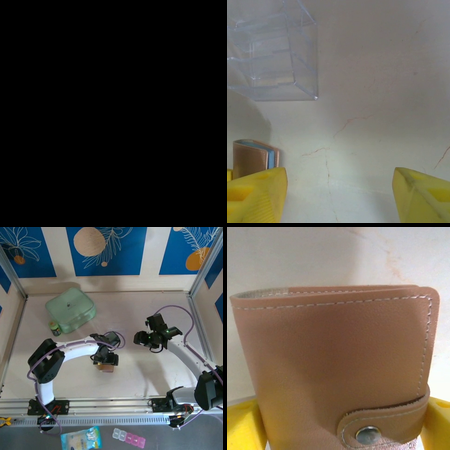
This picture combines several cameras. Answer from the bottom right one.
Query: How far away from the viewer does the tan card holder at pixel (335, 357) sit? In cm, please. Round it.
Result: 7 cm
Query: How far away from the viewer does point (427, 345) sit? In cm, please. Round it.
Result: 7 cm
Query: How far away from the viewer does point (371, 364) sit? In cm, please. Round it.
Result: 7 cm
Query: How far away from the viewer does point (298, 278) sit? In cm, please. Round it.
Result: 8 cm
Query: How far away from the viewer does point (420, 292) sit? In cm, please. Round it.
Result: 6 cm
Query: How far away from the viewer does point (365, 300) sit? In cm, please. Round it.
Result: 6 cm
